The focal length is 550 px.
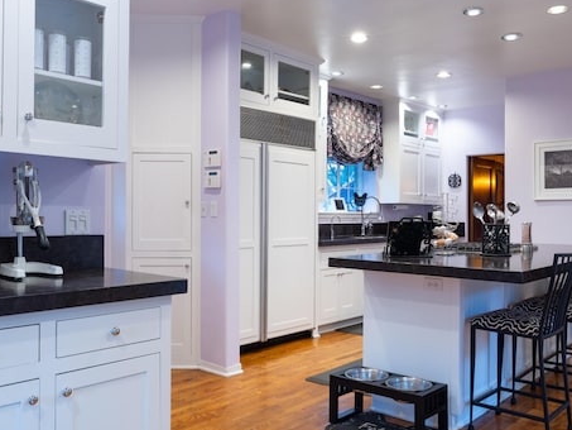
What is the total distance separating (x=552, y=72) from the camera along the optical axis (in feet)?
17.9

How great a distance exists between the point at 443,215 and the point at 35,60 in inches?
254

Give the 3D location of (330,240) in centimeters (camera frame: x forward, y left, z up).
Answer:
(536, -43, -25)

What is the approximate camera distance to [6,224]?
223 cm

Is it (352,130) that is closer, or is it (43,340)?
(43,340)

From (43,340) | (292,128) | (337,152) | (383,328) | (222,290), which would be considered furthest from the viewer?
(337,152)

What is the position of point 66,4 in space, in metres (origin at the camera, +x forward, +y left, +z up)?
(2.09, 0.81, 0.77)

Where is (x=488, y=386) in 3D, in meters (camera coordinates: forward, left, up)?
(3.19, -1.19, -1.01)

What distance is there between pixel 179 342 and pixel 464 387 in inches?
84.0

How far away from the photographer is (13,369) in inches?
62.8

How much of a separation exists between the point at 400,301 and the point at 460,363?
0.45 metres

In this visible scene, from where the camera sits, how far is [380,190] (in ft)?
22.7

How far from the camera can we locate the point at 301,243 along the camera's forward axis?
16.4 ft

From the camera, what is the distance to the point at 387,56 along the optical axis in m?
5.05

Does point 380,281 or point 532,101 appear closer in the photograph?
point 380,281

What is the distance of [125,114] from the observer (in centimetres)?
222

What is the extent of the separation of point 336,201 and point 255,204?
2050 mm

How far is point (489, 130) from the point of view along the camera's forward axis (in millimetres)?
7172

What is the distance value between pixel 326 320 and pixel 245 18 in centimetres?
283

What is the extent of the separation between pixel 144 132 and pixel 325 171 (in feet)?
6.54

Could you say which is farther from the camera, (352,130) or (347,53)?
(352,130)

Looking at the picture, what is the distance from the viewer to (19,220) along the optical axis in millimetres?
2050

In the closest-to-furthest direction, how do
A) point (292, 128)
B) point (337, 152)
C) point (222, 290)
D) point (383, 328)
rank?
point (383, 328), point (222, 290), point (292, 128), point (337, 152)
